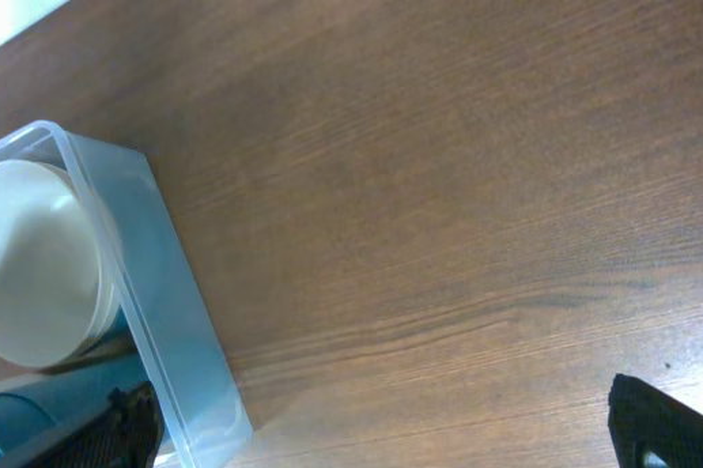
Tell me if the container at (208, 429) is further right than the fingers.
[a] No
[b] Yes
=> [a] No
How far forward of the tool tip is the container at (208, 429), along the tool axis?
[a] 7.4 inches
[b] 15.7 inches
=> [a] 7.4 inches
